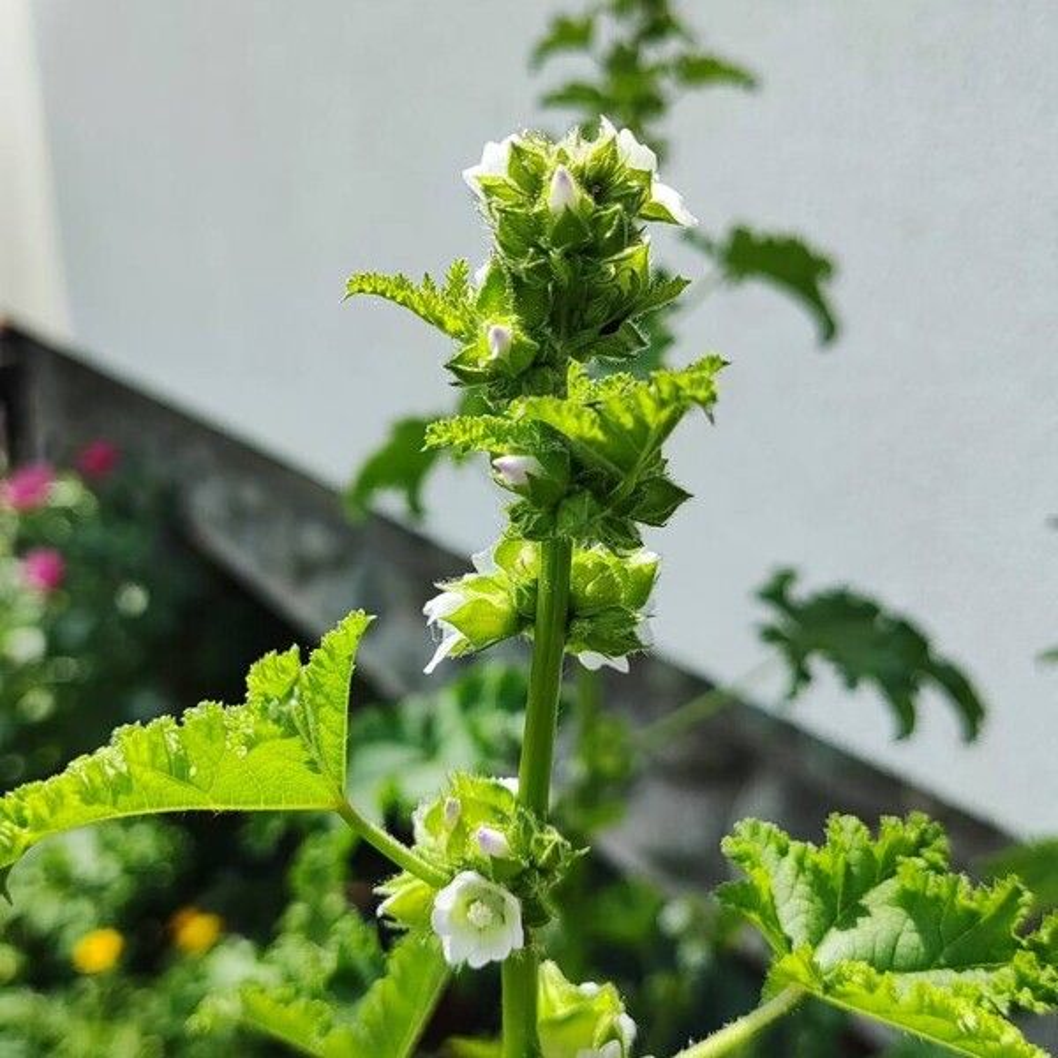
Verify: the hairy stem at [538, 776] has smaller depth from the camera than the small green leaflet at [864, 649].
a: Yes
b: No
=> a: Yes
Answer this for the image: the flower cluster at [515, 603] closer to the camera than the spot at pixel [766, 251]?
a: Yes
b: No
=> a: Yes
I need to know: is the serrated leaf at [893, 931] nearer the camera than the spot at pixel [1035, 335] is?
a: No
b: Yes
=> b: Yes
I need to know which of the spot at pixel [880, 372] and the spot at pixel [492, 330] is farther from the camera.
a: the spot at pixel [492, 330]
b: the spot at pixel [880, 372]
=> b: the spot at pixel [880, 372]
